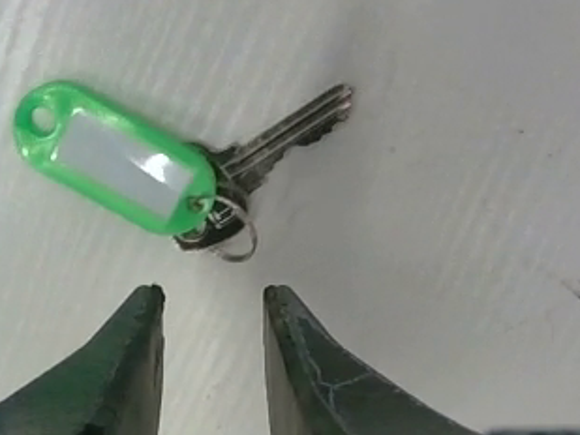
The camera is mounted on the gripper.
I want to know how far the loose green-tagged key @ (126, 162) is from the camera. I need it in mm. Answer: 164 mm from the camera.
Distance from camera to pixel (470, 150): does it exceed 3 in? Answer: yes
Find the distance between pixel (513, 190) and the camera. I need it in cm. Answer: The depth is 17.1 cm.
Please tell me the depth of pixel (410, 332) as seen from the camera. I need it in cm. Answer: Approximately 18.2 cm.
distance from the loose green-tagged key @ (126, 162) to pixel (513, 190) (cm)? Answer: I get 8.8 cm.
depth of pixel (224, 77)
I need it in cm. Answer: Roughly 16.0 cm from the viewpoint.
